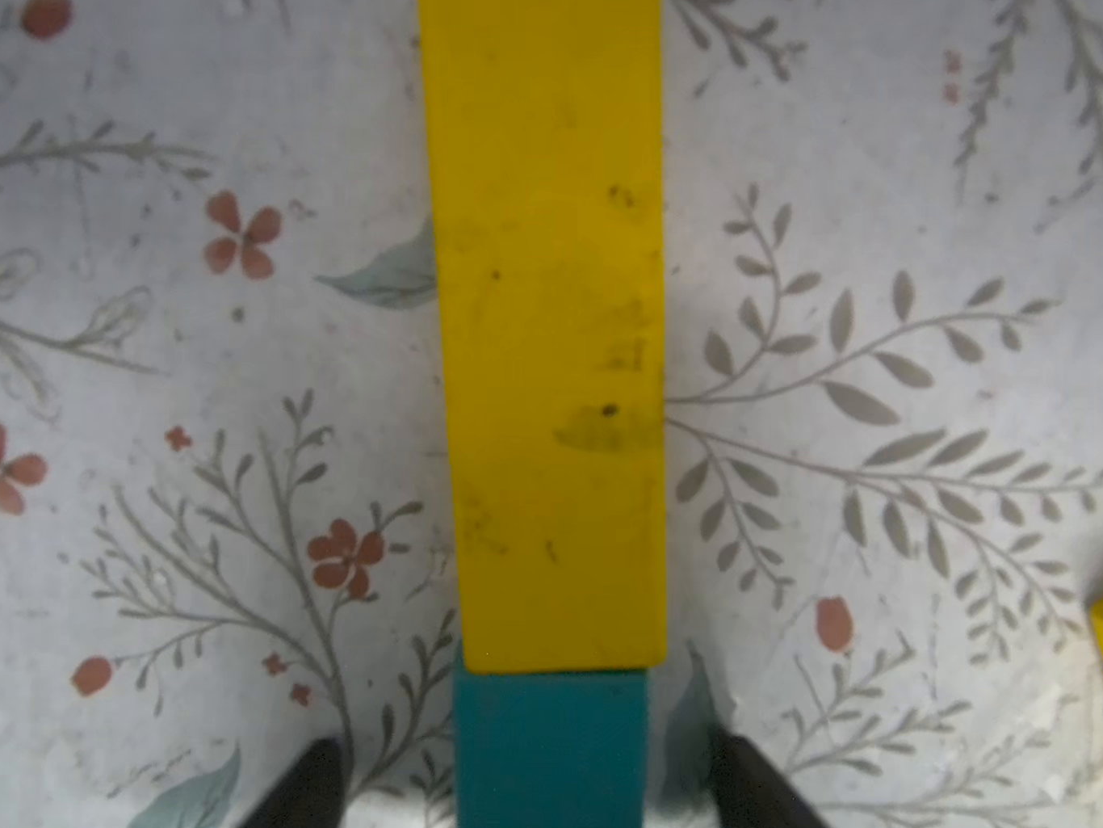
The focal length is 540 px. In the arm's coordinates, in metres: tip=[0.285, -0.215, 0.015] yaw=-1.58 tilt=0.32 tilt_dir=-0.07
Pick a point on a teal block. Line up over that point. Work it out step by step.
Teal block: pixel (548, 805)
Spot straight below the gripper: (525, 765)
Offset right in the image: about 0.003 m
Offset up in the image: about 0.004 m
Image right, in the arm's axes = (cos(yaw), sin(yaw)) = (cos(-1.58), sin(-1.58)) = (-0.009, -1.000)
Image up, in the arm's axes = (-sin(yaw), cos(yaw)) = (1.000, -0.009)
Move = offset right * image right + offset up * image up = 0.003 * (-0.009, -1.000) + 0.004 * (1.000, -0.009) = (0.004, -0.003) m
Goal = tip + move = (0.285, -0.215) + (0.004, -0.003) = (0.289, -0.218) m
Distance to move = sqrt(0.004^2 + (-0.003)^2) = 0.005 m
Lined up to begin with (within 0.02 m)? 0.005 < 0.02, so yes
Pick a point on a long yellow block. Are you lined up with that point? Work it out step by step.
Long yellow block: pixel (548, 308)
Spot straight below the gripper: (525, 765)
Offset right in the image: about 0.003 m
Offset up in the image: about 0.071 m
Image right, in the arm's axes = (cos(yaw), sin(yaw)) = (cos(-1.58), sin(-1.58)) = (-0.009, -1.000)
Image up, in the arm's axes = (-sin(yaw), cos(yaw)) = (1.000, -0.009)
Move = offset right * image right + offset up * image up = 0.003 * (-0.009, -1.000) + 0.071 * (1.000, -0.009) = (0.071, -0.004) m
Goal = tip + move = (0.285, -0.215) + (0.071, -0.004) = (0.356, -0.219) m
Distance to move = sqrt(0.071^2 + (-0.004)^2) = 0.071 m
Lined up (within 0.02 m)? 0.071 >= 0.02, so no
